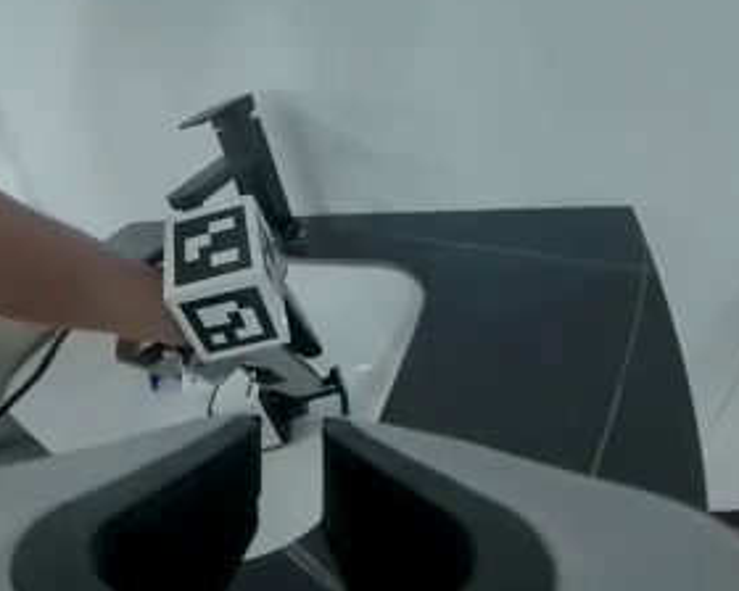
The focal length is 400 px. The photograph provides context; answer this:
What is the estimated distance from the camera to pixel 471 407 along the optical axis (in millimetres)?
250

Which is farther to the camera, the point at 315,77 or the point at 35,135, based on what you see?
the point at 35,135

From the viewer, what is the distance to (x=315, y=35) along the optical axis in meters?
0.372

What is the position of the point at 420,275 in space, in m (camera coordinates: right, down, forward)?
(0.048, -0.017, 0.372)

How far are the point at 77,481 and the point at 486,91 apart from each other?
42.2 centimetres

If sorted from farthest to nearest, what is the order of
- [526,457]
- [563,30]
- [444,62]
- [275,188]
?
[275,188]
[444,62]
[563,30]
[526,457]

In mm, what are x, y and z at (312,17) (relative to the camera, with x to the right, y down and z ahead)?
(-52, -297, 359)

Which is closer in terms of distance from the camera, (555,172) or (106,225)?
(555,172)

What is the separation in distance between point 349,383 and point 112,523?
1.327 ft

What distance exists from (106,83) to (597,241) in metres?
0.700

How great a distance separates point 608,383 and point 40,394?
0.524m

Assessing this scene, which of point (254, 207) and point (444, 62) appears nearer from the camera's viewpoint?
point (254, 207)

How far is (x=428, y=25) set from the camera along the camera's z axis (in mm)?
338

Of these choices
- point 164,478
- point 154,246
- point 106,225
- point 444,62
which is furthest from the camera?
point 106,225

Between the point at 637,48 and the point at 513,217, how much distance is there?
20.4 centimetres

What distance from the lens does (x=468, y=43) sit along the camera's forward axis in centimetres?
34.0

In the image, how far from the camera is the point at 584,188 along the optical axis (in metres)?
0.394

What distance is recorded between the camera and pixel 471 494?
75mm

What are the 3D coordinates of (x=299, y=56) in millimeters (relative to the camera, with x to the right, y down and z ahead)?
(-72, -268, 391)

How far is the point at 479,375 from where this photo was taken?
10.54 inches

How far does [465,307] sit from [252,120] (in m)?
0.300

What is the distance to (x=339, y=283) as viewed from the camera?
43.4cm

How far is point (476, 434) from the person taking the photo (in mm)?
235
